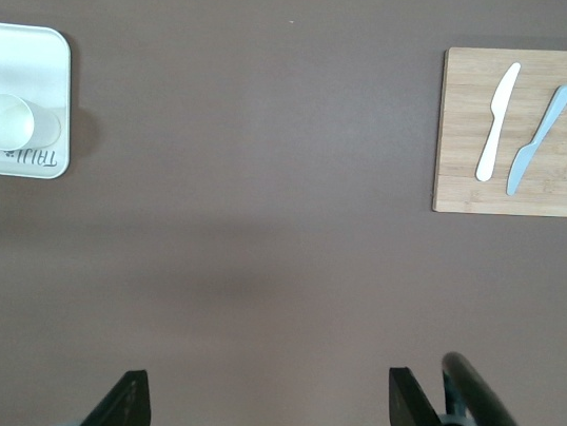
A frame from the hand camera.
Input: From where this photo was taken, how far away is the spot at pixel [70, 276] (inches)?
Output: 26.1 in
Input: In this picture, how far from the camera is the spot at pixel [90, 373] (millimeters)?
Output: 682 mm
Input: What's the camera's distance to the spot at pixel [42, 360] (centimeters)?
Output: 68.3 cm
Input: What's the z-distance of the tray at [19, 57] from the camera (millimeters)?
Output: 622 mm
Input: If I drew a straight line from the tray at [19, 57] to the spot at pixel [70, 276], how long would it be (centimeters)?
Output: 34.1 cm
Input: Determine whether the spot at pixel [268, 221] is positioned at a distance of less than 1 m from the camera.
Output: Yep
